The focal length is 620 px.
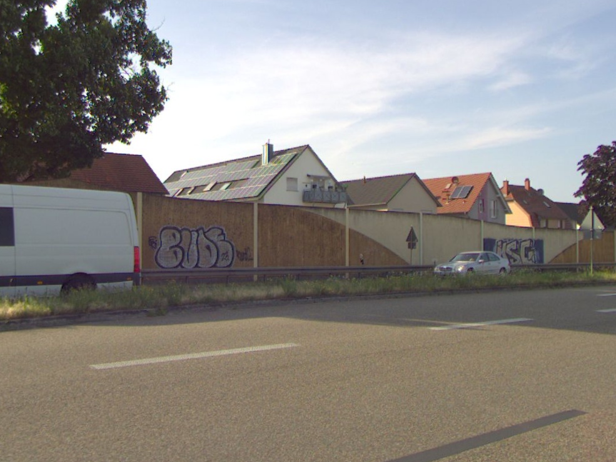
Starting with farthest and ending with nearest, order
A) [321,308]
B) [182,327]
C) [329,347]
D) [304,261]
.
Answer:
[304,261], [321,308], [182,327], [329,347]

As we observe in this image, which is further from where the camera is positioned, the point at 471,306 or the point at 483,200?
the point at 483,200

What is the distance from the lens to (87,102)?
23730mm

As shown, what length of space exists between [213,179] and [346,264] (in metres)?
37.2

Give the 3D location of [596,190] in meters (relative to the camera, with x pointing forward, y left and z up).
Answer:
(66.35, -27.89, 3.74)

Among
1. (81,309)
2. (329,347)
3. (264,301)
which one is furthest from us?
(264,301)

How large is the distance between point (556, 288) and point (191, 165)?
5850 centimetres

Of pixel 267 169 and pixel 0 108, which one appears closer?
pixel 0 108

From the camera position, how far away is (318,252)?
102 feet

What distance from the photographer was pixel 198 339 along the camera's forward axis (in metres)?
8.04

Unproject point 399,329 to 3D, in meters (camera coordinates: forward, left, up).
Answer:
(9.83, -1.36, -1.46)

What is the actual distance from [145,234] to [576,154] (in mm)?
62568

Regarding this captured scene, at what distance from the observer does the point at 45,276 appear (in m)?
12.2

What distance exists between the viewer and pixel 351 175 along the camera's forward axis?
76183 millimetres

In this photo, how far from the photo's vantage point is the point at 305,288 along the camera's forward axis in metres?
14.5

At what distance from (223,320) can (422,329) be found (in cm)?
311

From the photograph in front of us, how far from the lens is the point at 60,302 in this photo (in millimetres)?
9725

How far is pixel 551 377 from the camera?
704cm

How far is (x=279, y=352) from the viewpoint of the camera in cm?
761

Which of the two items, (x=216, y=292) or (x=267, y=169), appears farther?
(x=267, y=169)

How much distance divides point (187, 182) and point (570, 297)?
2229 inches

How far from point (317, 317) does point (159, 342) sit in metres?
3.50

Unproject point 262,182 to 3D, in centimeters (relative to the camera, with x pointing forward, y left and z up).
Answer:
(5632, 421, 422)
